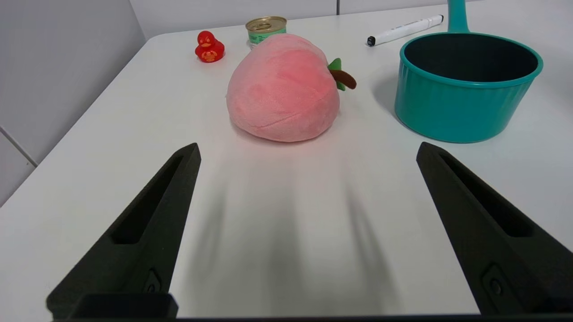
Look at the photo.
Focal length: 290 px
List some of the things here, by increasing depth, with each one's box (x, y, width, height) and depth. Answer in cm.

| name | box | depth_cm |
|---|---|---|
| teal saucepan | [395, 0, 148, 143] | 22.2 |
| pink peach plush toy | [227, 34, 129, 108] | 23.2 |
| red rubber duck | [195, 30, 30, 33] | 43.6 |
| white marker pen | [366, 15, 78, 32] | 44.7 |
| tin can | [245, 16, 42, 33] | 44.8 |

